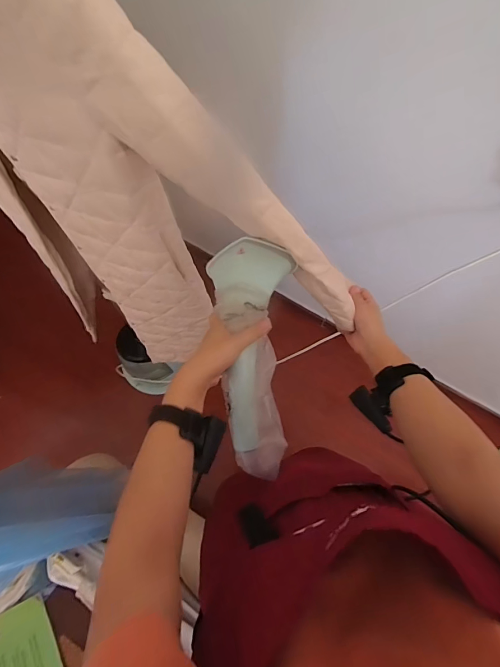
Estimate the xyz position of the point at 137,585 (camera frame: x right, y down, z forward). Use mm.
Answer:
(-92, 205, 301)

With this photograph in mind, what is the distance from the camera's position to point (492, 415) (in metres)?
1.32

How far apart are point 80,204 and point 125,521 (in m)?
0.46

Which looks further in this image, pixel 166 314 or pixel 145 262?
pixel 166 314

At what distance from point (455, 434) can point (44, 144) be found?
23.76 inches

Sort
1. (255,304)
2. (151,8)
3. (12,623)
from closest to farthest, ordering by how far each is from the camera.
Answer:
(255,304), (151,8), (12,623)

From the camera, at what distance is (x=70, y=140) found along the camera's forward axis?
17.16 inches

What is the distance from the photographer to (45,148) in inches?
18.87

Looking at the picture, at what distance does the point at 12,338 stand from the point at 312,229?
1.16 meters

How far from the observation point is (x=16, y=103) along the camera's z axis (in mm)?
417

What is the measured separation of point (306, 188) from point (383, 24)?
30.4 cm

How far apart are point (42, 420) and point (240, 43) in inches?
50.44

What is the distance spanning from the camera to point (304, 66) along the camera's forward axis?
70.9 centimetres

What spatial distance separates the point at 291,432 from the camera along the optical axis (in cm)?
140.8

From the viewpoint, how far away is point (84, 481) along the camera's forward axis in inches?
26.75

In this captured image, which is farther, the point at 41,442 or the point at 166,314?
the point at 41,442

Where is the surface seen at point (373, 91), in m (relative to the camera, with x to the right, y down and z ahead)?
(0.227, -0.445, 0.679)

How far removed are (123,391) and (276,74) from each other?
3.538ft

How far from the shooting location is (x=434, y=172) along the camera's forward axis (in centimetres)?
68.6

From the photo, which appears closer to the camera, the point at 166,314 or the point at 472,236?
the point at 472,236

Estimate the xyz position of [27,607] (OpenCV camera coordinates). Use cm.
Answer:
(-46.8, 57.7, 77.6)

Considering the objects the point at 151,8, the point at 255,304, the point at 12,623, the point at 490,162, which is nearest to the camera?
the point at 255,304

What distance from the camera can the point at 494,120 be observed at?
587 millimetres
